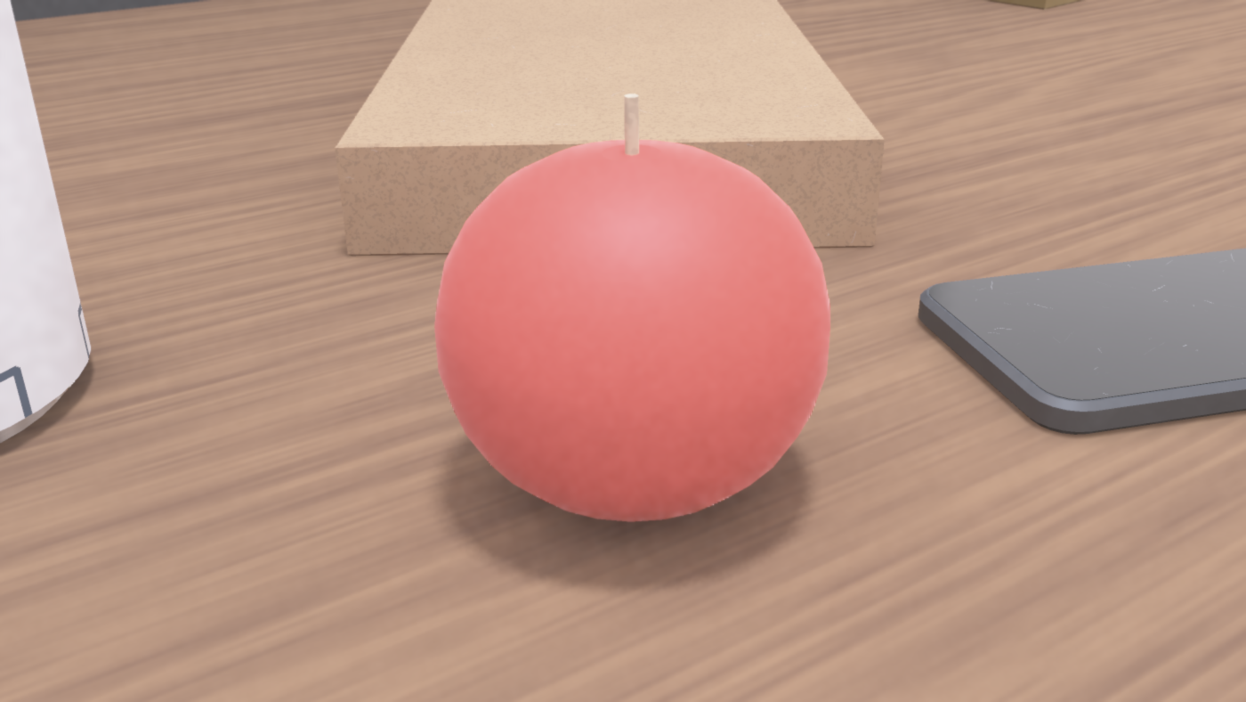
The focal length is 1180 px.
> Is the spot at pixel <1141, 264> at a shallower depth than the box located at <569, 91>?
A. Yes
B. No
A.
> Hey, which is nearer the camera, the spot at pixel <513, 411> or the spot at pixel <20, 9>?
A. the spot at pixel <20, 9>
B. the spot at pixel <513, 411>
B.
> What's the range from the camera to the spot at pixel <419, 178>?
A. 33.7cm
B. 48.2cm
A.
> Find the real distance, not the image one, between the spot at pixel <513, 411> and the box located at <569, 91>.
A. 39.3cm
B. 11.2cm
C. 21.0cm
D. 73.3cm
C.
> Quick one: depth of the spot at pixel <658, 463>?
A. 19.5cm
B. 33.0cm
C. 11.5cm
A.
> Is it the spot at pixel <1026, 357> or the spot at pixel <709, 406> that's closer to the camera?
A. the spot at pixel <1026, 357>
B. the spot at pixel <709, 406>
B.
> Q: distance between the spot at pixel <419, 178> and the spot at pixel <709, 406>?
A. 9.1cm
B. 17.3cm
B.
